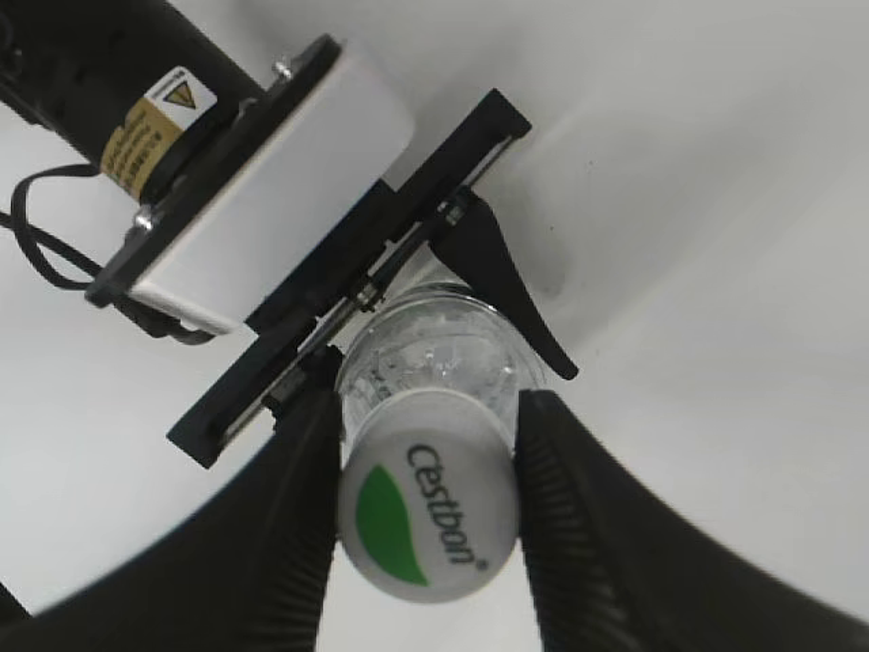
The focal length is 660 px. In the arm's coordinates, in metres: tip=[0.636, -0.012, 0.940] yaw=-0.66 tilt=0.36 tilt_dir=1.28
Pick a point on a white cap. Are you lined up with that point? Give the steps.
White cap: pixel (427, 512)
Spot straight below the gripper: (431, 440)
Error right in the picture: about 0.001 m
Error up in the picture: about -0.007 m
Picture right, in the arm's axes = (cos(yaw), sin(yaw)) = (cos(-0.66), sin(-0.66)) = (0.790, -0.613)
Picture up, in the arm's axes = (-sin(yaw), cos(yaw)) = (0.613, 0.790)
Move = error right * picture right + error up * picture up = 0.001 * (0.790, -0.613) + (-0.007) * (0.613, 0.790) = (-0.004, -0.006) m
Goal = tip + move = (0.636, -0.012) + (-0.004, -0.006) = (0.632, -0.018) m
Distance to move = sqrt((-0.004)^2 + (-0.006)^2) = 0.007 m
Lined up (within 0.02 m)? 0.007 < 0.02, so yes
